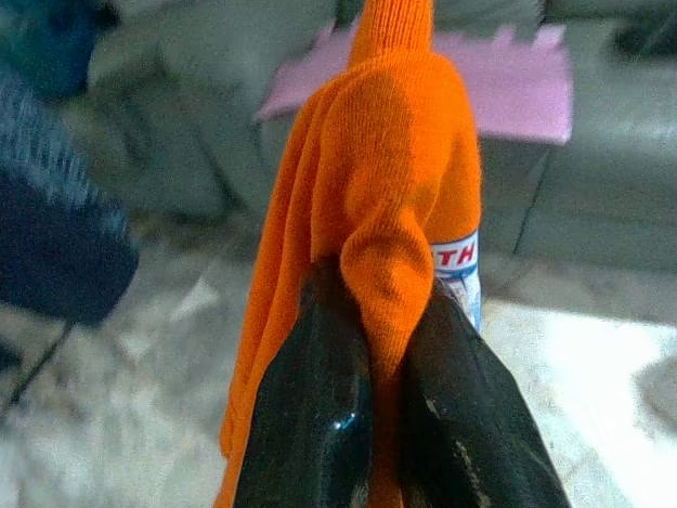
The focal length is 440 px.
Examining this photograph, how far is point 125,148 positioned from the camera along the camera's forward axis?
1.025 meters

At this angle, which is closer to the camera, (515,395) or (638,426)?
(515,395)

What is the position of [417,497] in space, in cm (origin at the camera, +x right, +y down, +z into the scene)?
(1.2, 3.6, 6.5)

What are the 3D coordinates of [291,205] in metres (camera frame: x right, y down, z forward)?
(-0.011, -0.012, 0.104)

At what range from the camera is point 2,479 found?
0.888 m

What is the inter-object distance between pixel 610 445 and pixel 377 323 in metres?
0.911

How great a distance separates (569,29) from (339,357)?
1.136 m

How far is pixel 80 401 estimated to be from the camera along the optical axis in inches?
38.29

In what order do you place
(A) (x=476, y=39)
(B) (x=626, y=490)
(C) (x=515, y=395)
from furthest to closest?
(A) (x=476, y=39) > (B) (x=626, y=490) > (C) (x=515, y=395)

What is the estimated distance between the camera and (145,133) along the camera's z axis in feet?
3.287

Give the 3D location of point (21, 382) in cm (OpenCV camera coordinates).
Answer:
(-74.2, 30.2, 103.2)

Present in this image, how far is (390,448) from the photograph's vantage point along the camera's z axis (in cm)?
7.0

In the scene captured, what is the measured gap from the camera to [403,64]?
0.236 ft

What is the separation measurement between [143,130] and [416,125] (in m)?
1.063

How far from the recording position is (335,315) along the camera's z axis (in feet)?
0.220

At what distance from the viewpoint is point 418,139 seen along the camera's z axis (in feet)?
0.230

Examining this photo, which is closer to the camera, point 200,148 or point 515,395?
point 515,395

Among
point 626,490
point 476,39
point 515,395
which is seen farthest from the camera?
point 476,39

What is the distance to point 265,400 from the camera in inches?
2.46

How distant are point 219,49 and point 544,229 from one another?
2.399 ft

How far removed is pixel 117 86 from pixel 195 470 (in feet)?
2.560

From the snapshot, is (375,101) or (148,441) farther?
(148,441)
